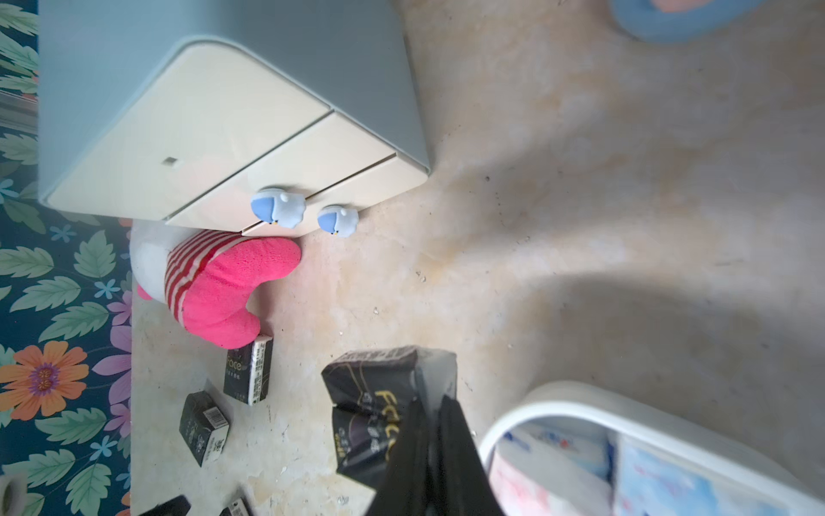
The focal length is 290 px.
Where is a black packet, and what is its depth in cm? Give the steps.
Position in the image: (245, 377)
Opposite edges: (243, 402), (250, 343)
Apparent size = sqrt((250 - 243)^2 + (402 - 343)^2) = 59 px
Physical size: about 5.9 cm
Distance = focal length * physical size / apparent size = 290 * 5.9 / 59 = 29.0 cm
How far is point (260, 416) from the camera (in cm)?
31.7
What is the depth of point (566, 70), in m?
0.193
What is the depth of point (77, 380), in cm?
47.0
